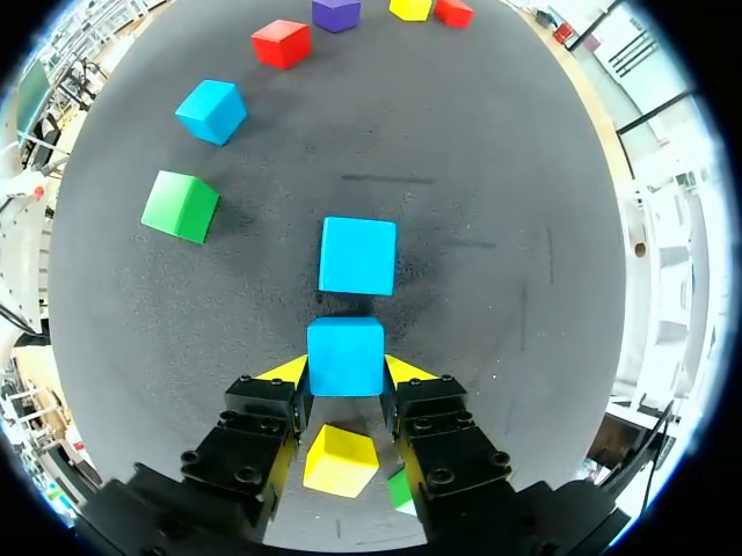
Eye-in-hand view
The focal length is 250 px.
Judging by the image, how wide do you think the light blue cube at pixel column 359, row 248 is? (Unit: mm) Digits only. 29
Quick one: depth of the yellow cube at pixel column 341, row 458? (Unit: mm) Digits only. 91
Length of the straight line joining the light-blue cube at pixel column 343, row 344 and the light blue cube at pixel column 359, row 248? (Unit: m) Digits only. 0.038
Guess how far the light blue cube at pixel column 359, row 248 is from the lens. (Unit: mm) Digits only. 97
